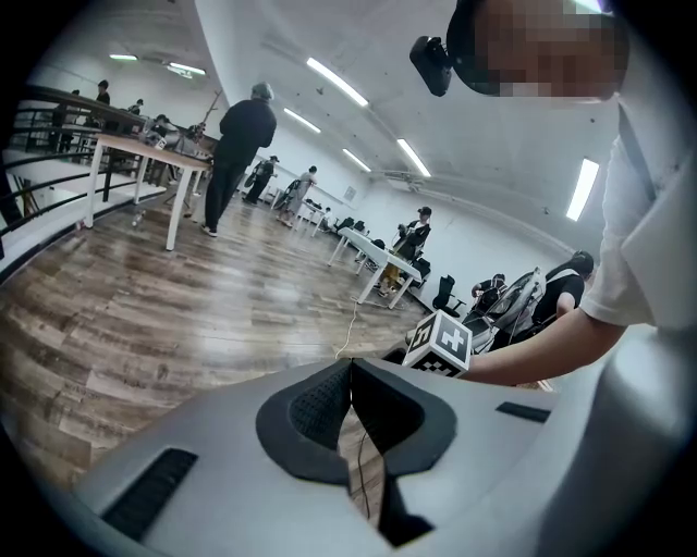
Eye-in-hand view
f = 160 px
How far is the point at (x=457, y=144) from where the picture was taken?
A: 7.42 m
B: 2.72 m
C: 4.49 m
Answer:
B
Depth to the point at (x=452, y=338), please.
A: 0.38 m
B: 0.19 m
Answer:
B
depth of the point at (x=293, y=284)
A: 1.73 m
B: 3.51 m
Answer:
A
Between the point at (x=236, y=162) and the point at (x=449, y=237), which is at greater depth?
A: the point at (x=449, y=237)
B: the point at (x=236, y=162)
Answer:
A
